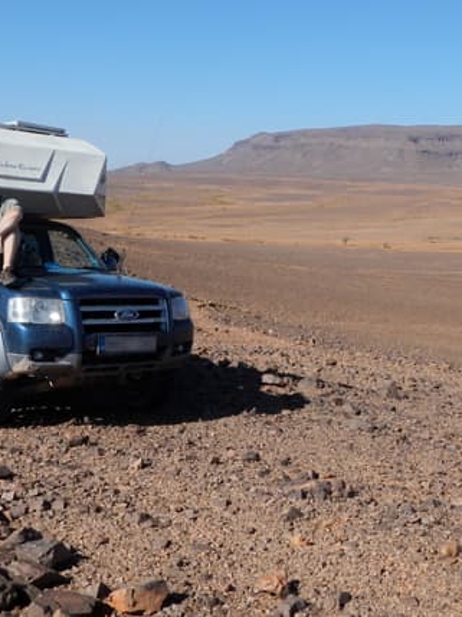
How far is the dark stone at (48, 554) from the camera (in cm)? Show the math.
Endpoints: (19, 544), (72, 559)
Real span ≈ 30.1 cm
Span in pixels = √((72 − 19)² + (559 − 544)²) = 55 px
Focal length ≈ 1030 px
Distance from the camera = focal length × real span ÷ span in pixels = 1030 × 30.1 ÷ 55 = 563.7 cm
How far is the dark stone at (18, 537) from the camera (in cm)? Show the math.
Endpoints: (0, 548), (41, 534)
Real span ≈ 25.1 cm
Span in pixels = √((41 − 0)² + (548 − 534)²) = 43 px
Distance from the camera = focal length × real span ÷ span in pixels = 1030 × 25.1 ÷ 43 = 601.2 cm
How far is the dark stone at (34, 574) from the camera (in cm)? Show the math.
Endpoints: (5, 568), (63, 581)
Real span ≈ 30.8 cm
Span in pixels = √((63 − 5)² + (581 − 568)²) = 59 px
Distance from the camera = focal length × real span ÷ span in pixels = 1030 × 30.8 ÷ 59 = 537.7 cm
